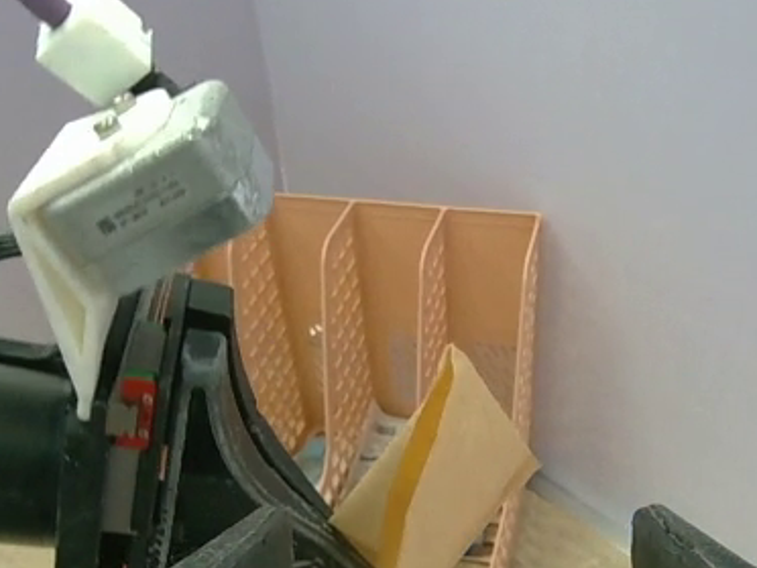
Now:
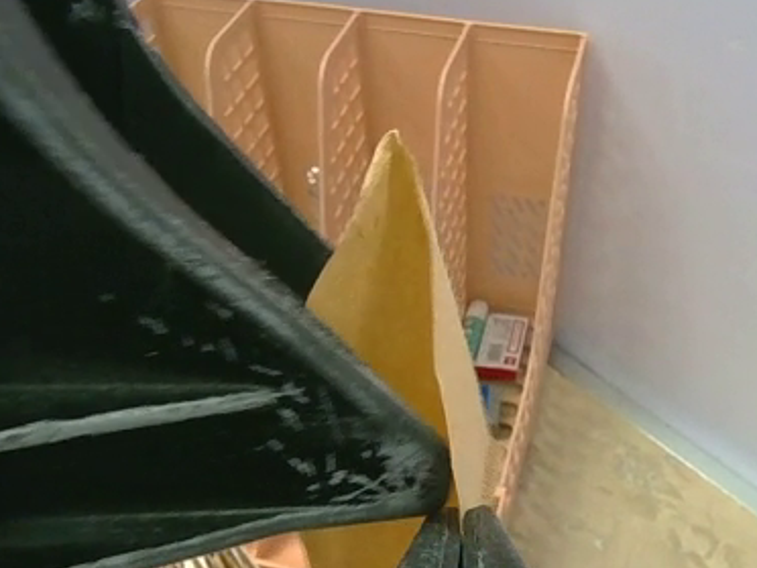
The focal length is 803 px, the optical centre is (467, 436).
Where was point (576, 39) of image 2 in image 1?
[532, 218]
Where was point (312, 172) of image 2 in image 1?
[315, 329]
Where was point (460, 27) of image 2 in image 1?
[437, 211]
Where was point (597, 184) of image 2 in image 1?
[558, 331]
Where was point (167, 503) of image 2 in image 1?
moved
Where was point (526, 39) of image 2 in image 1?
[490, 220]
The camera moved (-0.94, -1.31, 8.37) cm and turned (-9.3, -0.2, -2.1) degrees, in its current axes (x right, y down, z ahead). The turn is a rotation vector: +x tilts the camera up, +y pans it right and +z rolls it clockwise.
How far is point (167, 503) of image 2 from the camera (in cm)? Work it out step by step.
In image 1: it moved, so can't triangulate
Estimated depth ≈ 11.9 cm
